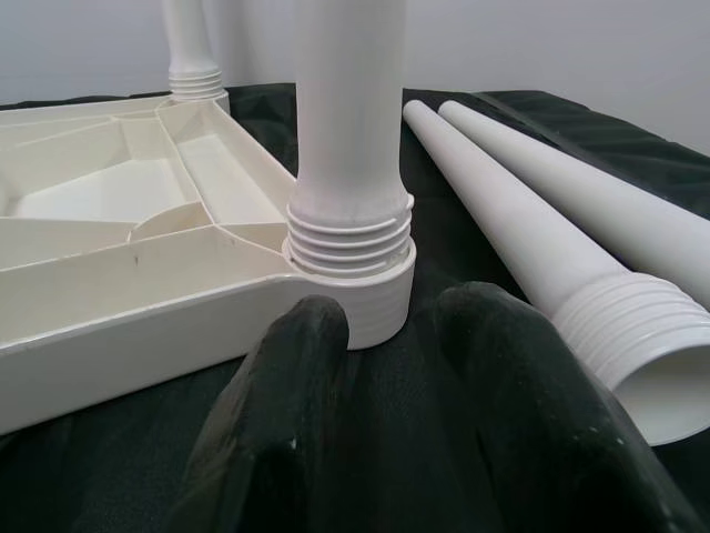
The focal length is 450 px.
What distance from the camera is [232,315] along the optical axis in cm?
15.3

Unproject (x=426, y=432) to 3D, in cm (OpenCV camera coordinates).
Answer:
(2.2, 5.2, 13.6)

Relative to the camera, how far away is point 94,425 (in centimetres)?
14.2

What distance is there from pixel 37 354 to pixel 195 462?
0.097 metres

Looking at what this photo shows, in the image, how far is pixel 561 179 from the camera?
0.211 meters

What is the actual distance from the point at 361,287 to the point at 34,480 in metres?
0.111

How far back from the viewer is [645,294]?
10.6 cm

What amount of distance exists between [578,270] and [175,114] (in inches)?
13.89

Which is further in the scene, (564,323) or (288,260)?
(288,260)

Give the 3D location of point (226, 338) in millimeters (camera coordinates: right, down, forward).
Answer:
(-45, 27, 156)

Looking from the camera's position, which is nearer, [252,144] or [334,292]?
[334,292]

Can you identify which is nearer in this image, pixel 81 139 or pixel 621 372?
pixel 621 372

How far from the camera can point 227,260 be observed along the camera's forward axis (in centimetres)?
18.5

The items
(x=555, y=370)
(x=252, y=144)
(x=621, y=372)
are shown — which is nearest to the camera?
(x=555, y=370)

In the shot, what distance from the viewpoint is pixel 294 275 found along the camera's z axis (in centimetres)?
15.7

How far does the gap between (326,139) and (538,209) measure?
3.69 inches

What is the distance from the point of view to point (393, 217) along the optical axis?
0.156 metres

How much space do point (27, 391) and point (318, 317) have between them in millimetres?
107

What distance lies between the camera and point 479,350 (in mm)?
79

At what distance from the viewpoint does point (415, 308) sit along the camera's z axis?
7.56 inches

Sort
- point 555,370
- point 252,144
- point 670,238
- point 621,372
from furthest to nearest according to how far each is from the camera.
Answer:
point 252,144, point 670,238, point 621,372, point 555,370

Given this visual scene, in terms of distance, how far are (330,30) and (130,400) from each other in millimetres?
133

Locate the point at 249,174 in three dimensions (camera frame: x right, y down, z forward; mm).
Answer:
(-75, -60, 318)
